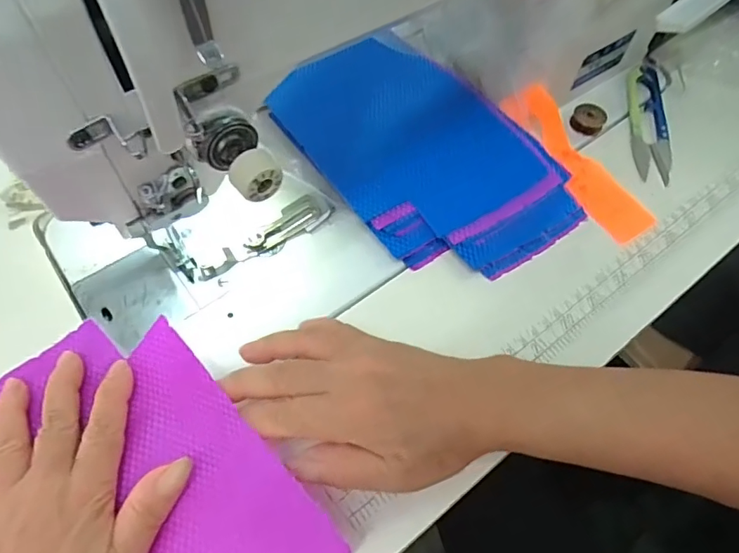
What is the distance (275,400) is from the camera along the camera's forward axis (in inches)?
9.68

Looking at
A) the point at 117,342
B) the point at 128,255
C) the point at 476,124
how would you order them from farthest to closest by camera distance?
1. the point at 476,124
2. the point at 128,255
3. the point at 117,342

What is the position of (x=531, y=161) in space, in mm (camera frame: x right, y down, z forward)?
(111, -79, 349)

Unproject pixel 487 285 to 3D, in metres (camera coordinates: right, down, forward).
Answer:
(0.075, 0.006, 0.324)

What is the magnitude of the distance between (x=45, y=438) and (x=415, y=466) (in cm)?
18.3

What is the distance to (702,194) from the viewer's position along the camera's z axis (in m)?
0.359

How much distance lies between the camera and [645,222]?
0.347 m

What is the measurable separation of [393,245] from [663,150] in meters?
0.220

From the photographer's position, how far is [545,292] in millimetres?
322

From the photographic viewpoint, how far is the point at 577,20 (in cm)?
32.8

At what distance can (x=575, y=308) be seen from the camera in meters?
0.315

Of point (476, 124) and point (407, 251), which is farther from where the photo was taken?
point (476, 124)

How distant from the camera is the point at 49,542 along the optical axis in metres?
0.218

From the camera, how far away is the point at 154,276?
0.324 meters

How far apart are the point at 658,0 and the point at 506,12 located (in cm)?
14.2

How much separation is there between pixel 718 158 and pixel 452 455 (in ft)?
1.017

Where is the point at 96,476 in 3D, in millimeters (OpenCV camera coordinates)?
(-128, 94, 239)

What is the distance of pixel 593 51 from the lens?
37.0 cm

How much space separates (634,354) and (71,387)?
0.494m

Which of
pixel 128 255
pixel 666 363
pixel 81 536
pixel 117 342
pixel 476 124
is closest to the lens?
pixel 81 536

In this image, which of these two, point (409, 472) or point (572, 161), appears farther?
point (572, 161)

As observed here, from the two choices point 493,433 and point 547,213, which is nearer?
point 493,433

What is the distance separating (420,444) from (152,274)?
7.93 inches
